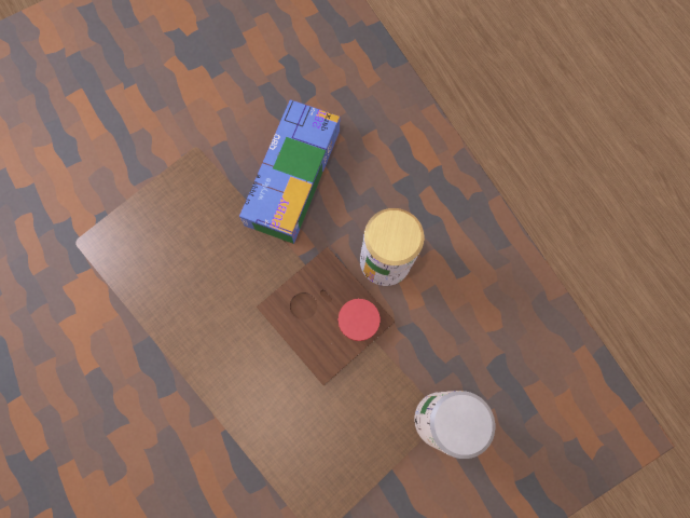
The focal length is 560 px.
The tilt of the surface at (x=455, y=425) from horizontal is 0°.
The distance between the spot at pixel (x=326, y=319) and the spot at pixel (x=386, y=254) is 0.141 m.
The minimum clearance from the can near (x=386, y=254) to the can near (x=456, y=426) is 0.142 m.
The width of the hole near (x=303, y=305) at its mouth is 0.035 m.
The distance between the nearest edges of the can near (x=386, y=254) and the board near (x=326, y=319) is 0.012 m.
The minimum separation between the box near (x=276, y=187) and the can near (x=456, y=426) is 0.255 m.
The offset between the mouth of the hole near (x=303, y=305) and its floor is 0.006 m.
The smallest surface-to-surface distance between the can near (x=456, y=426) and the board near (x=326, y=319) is 0.092 m.
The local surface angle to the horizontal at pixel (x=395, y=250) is 0°.
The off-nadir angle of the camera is 14°.
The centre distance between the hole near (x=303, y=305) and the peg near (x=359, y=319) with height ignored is 0.072 m.
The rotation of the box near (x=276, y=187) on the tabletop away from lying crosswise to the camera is 70°.
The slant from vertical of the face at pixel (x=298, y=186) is 90°.
